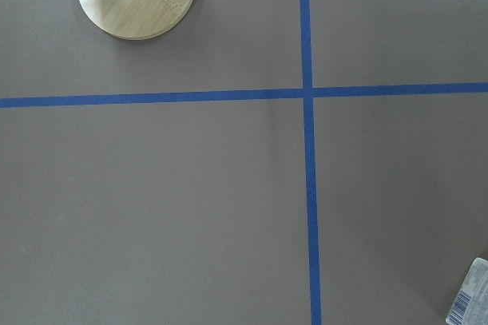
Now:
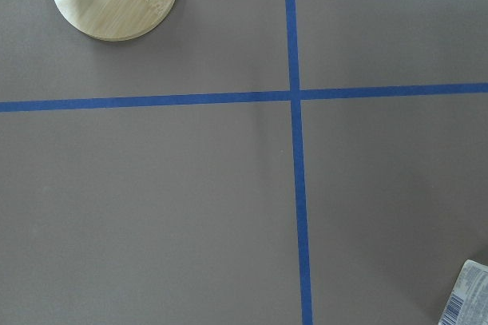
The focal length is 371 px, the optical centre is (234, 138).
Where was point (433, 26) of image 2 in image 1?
[447, 25]
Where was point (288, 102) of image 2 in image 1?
[301, 100]
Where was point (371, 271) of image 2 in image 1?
[380, 265]
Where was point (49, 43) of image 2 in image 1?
[75, 42]
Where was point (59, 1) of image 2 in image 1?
[84, 2]
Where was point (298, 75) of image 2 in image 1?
[311, 73]
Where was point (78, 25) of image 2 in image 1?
[101, 25]
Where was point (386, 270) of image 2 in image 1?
[395, 265]
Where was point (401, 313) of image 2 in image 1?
[408, 308]
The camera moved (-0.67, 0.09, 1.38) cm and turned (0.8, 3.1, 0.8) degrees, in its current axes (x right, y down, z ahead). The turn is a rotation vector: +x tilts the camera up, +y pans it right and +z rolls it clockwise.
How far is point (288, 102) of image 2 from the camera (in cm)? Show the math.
In image 1: (301, 100)
Lens distortion: small
Corrected for the turn = (301, 100) rotated by (-0.8, -3.1, -0.8) degrees = (280, 105)
Parallax in x = 280 - 288 = -8 px, too small to triangulate
Depth: about 36.8 cm
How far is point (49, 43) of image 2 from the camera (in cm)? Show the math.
In image 1: (75, 42)
Lens distortion: small
Corrected for the turn = (75, 42) rotated by (-0.8, -3.1, -0.8) degrees = (50, 48)
Parallax in y = 48 - 43 = 5 px, too small to triangulate
Depth: about 37.4 cm
